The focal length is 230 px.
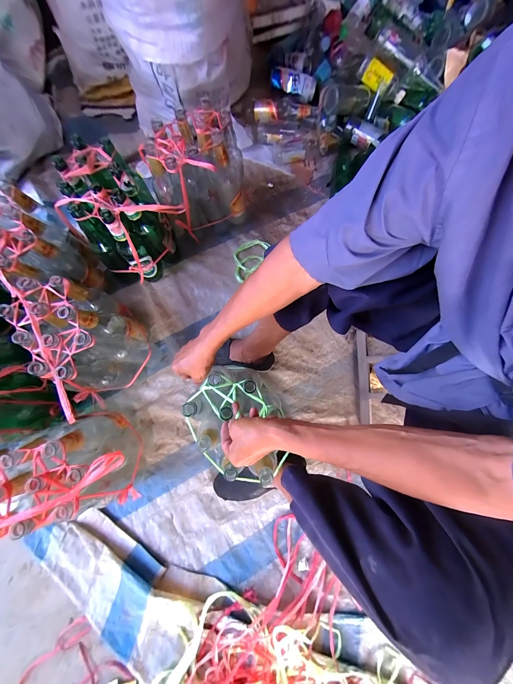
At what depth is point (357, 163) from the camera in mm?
830

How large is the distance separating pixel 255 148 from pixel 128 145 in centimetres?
45.1

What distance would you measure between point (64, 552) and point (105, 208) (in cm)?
84.6

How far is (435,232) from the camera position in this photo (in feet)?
0.696

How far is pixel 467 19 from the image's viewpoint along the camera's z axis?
0.740 m

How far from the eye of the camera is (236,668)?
546 mm

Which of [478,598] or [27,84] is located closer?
[478,598]

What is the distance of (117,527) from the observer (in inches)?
23.80

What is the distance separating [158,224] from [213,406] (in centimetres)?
51.4

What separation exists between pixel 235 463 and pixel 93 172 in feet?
2.272

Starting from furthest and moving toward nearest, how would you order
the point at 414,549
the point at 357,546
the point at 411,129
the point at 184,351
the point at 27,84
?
the point at 27,84 > the point at 184,351 > the point at 357,546 > the point at 414,549 > the point at 411,129

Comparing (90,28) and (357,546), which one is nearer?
(357,546)

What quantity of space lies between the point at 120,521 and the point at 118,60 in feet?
4.748

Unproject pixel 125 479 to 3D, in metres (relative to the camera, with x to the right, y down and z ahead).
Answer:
(-0.332, 0.348, 0.582)

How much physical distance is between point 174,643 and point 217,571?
0.548 ft

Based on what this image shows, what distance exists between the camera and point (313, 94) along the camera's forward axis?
82.1 centimetres

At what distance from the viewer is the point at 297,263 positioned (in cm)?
28.8

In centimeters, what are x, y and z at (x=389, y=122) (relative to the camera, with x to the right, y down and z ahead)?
(45.9, -75.6, 79.0)

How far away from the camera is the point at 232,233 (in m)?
0.784

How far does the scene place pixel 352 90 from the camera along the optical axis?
0.724 meters

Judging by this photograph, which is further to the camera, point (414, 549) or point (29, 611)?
point (29, 611)

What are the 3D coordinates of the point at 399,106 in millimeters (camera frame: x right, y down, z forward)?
(484, -795, 774)

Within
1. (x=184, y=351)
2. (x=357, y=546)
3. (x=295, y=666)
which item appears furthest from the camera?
(x=295, y=666)
